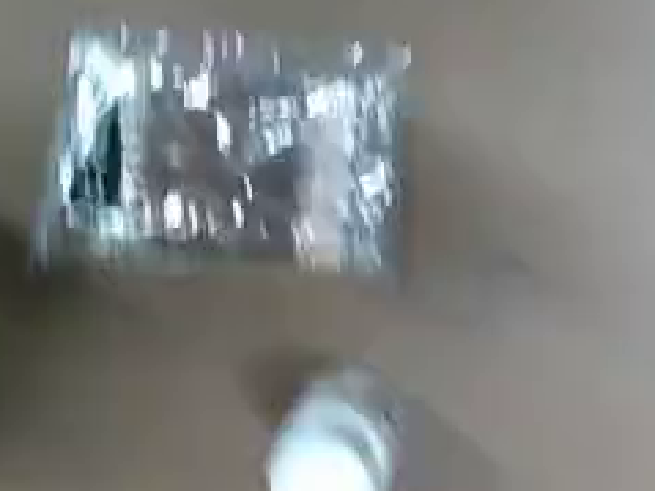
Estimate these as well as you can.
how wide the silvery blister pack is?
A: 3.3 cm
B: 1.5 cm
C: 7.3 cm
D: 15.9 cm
C
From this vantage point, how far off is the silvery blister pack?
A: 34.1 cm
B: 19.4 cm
A
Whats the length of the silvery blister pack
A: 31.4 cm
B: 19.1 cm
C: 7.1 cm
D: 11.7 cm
D
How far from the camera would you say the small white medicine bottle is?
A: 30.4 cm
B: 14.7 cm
A
